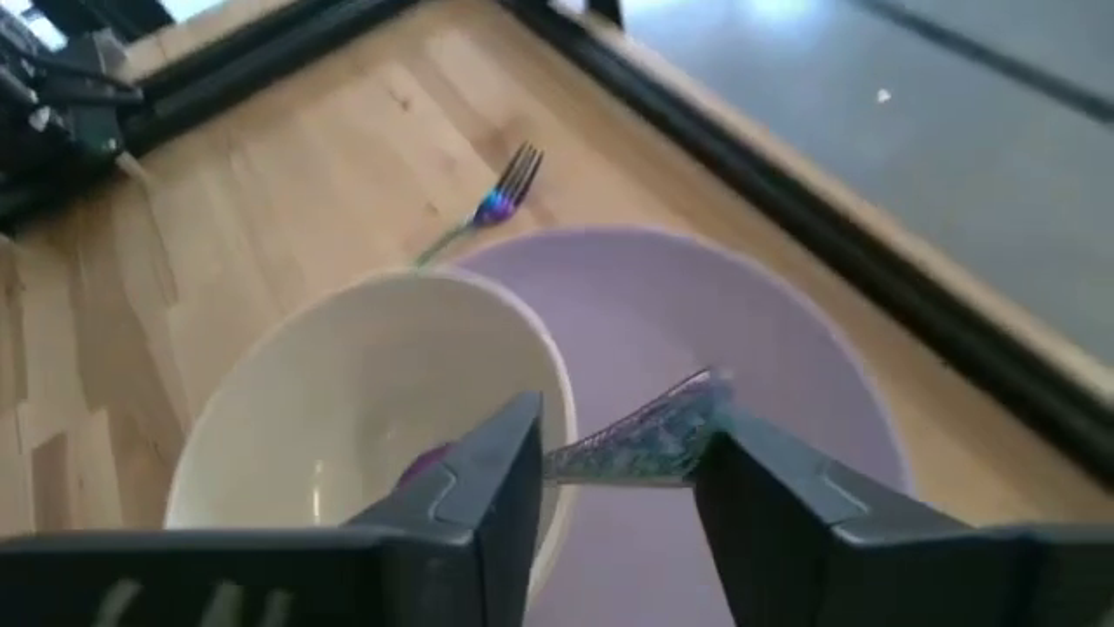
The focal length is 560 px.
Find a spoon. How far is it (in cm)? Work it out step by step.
Pixel: (650, 439)
Edges: (628, 414), (667, 486)
Span in the image = sqrt((667 - 628)^2 + (486 - 414)^2) = 82 px
Actual span ≈ 1.3 cm
Distance from the camera = focal length * actual span / span in the image = 560 * 1.3 / 82 = 8.9 cm
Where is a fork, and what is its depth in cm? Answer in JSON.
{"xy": [488, 201], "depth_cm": 33.9}
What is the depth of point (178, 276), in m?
0.372
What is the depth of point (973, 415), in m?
0.235
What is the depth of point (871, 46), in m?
1.627
